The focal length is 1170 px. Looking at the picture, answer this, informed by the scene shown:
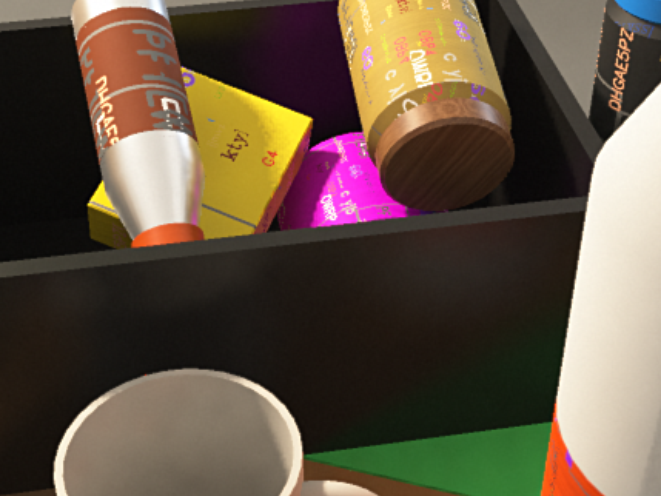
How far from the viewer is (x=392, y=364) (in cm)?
49.1

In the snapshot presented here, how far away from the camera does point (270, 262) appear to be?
1.464ft

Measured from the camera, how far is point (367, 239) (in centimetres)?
44.7

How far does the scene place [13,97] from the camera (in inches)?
23.60

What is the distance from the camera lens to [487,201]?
65.5 centimetres

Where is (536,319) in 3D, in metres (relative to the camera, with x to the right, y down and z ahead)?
(0.086, 0.030, 0.488)

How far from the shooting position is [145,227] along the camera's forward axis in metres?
0.471

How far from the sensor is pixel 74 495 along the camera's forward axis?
0.429 meters

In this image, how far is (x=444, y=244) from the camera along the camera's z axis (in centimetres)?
45.5
